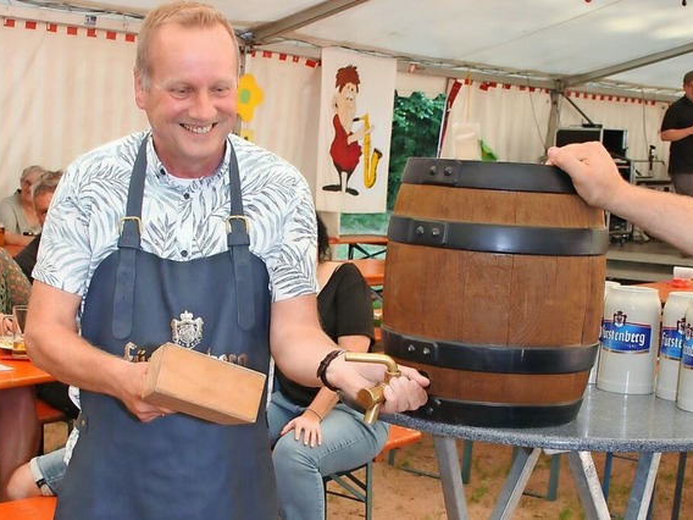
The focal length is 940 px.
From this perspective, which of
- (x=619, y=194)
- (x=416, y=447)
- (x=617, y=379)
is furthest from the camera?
(x=416, y=447)

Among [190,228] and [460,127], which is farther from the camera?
[460,127]

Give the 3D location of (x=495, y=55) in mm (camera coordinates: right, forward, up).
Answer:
(1627, 10285, 2225)

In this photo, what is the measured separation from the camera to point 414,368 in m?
1.79

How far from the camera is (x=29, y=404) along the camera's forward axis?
4.03m

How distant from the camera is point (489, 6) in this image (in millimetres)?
8790

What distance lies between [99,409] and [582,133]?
1092 centimetres

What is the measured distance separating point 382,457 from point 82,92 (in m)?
4.11

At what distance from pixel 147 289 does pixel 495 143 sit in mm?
9815

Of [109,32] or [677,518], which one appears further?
[109,32]

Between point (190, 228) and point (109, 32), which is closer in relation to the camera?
point (190, 228)

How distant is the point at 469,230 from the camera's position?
1.70 meters

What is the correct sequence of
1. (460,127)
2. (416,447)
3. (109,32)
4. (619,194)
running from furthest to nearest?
(460,127), (109,32), (416,447), (619,194)

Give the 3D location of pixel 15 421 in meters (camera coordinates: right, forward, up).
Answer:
(-1.42, 4.02, -0.69)

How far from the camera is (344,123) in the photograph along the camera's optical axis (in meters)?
9.26

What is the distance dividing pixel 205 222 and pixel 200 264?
0.09m

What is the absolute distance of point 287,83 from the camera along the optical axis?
8.85 meters

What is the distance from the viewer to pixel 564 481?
17.6 ft

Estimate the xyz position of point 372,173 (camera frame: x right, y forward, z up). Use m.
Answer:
(0.27, 9.64, 0.88)

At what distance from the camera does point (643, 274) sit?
437 inches

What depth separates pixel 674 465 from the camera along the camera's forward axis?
19.2ft

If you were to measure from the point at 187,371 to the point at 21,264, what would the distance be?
373cm

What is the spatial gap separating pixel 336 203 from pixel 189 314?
24.3 ft
